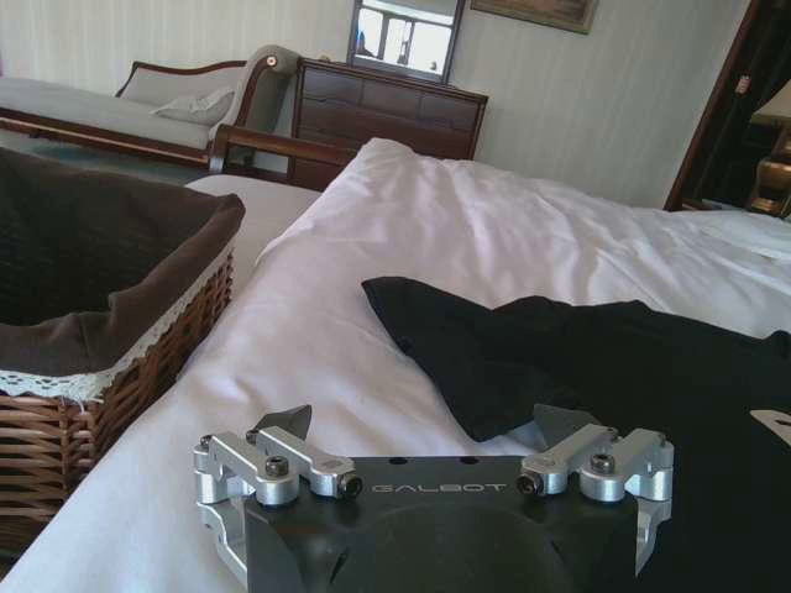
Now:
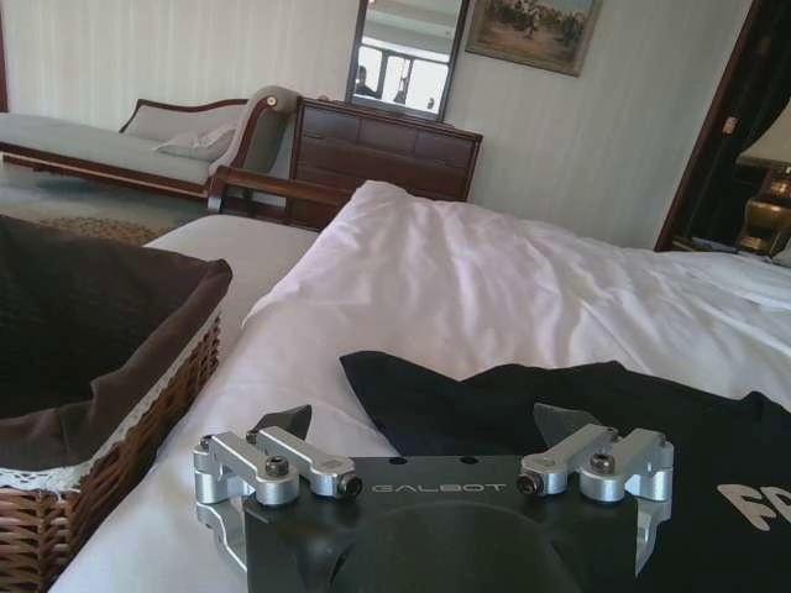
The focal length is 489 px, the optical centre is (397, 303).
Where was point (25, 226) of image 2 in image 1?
[28, 159]
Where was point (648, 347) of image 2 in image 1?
[667, 291]
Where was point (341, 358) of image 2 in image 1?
[363, 283]
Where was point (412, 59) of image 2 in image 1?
[413, 22]
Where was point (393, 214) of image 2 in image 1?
[401, 167]
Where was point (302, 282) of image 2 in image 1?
[316, 221]
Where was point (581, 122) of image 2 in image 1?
[589, 83]
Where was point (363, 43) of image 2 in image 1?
[364, 5]
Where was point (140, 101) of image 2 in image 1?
[135, 64]
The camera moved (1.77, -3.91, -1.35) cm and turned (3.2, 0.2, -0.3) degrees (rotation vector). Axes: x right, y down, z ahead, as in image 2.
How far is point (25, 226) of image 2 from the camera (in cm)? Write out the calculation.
Match in image 1: (28, 159)
Lens distortion: small
With the camera's turn undone = (28, 159) rotated by (-3.2, -0.2, 0.3) degrees = (31, 186)
Shift in y = 186 - 226 = -40 px
Pixels from centre = 186 - 303 = -117 px
Depth = (focal length * move down - pixels from centre * move ahead) / shift = (489 * (-3.91) - (-117) * (-1.35)) / (-40) = (-1911.99 - 157.95) / (-40) = -2069.94 / (-40) = 51.7 cm
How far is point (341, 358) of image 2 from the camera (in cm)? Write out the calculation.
Match in image 1: (363, 283)
Lens distortion: small
With the camera's turn undone = (363, 283) rotated by (-3.2, -0.2, 0.3) degrees = (361, 310)
Shift in y = 310 - 358 = -48 px
Pixels from centre = 310 - 303 = 7 px
Depth = (focal length * move down - pixels from centre * move ahead) / shift = (489 * (-3.91) - 7 * (-1.35)) / (-48) = (-1911.99 - (-9.45)) / (-48) = -1902.54 / (-48) = 39.6 cm
